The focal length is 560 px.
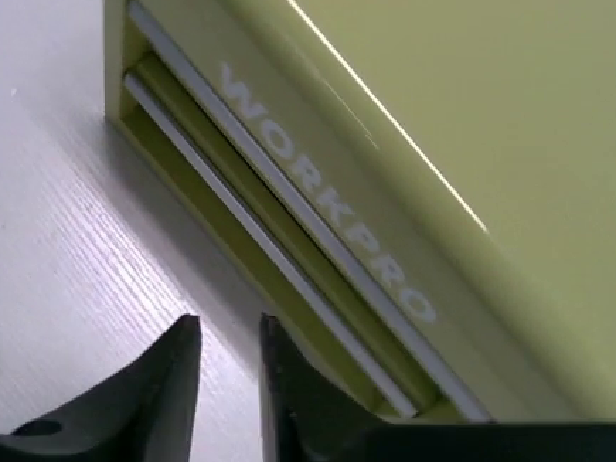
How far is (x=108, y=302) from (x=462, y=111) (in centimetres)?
23.8

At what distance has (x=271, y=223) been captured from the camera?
0.971 ft

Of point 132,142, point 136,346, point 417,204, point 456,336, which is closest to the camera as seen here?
point 417,204

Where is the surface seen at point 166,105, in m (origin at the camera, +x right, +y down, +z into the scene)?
(-0.076, -0.067, 0.296)

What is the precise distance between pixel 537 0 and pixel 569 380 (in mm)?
136

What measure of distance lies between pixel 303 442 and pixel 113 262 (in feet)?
0.980

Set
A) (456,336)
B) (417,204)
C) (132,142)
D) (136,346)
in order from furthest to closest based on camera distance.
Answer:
(132,142), (136,346), (456,336), (417,204)

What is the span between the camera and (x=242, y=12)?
0.188m

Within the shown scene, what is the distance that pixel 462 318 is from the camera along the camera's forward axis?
204 mm

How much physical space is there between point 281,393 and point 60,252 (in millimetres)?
282

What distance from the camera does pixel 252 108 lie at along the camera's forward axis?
220 mm

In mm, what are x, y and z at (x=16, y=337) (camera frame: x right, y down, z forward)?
(-172, 63, 309)

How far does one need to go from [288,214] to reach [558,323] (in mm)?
149

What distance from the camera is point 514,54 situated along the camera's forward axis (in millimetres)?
207

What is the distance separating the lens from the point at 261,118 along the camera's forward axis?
0.219 meters

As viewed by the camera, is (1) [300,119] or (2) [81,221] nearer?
(1) [300,119]

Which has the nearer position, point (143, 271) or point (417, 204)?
point (417, 204)

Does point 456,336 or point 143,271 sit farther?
point 143,271

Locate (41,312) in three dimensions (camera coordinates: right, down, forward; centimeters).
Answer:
(-16.0, 4.9, 31.7)

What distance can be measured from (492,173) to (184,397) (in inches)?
4.99

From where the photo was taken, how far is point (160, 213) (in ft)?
1.175

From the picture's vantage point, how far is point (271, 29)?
0.185 meters

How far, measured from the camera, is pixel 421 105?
0.189 m
